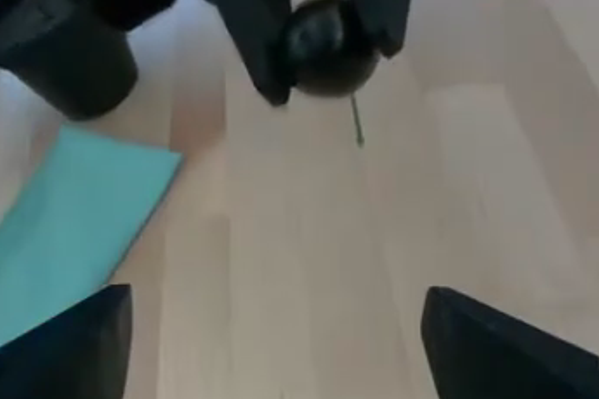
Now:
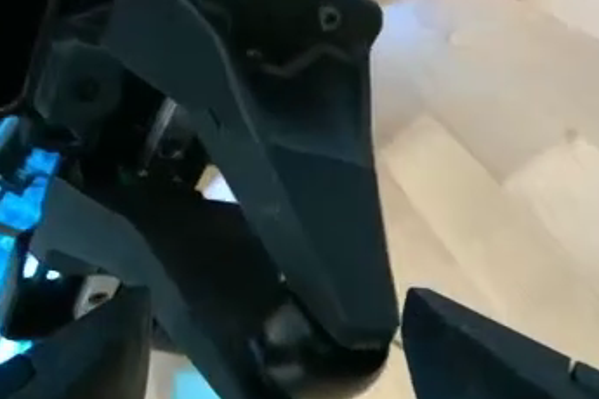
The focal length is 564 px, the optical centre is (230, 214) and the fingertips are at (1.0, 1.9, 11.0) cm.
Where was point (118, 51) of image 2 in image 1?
out of view
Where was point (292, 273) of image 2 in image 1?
out of view
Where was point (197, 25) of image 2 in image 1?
out of view
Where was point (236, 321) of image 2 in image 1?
[268, 10]
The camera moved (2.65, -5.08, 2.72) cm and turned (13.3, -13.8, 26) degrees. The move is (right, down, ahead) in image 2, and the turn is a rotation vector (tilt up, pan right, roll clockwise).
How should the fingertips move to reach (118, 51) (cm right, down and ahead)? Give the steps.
Same point in image 1: out of view, so can't triangulate
Depth ~ 11.8 cm
Right of the camera = (x - centre x) * depth / focal length = (118 - 230) * 11.8 / 564 = -2.3 cm
Down from the camera = (y - centre y) * depth / focal length = (51 - 214) * 11.8 / 564 = -3.4 cm
From the fingertips = (right, down, depth) - fingertips = (-2.3, -3.4, 11.8) - (1.0, 1.9, 11.0) = (-3.3, -5.3, 0.8) cm
If I closed now, would that point be between the fingertips? no
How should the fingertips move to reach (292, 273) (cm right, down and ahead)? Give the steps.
Same point in image 1: out of view, so can't triangulate
Depth ~ 9.8 cm
Right of the camera = (x - centre x) * depth / focal length = (292 - 230) * 9.8 / 564 = 1.1 cm
Down from the camera = (y - centre y) * depth / focal length = (273 - 214) * 9.8 / 564 = 1.0 cm
From the fingertips = (right, down, depth) - fingertips = (1.1, 1.0, 9.8) - (1.0, 1.9, 11.0) = (0.1, -0.9, -1.2) cm
If I closed now, would that point be between the fingertips? maybe
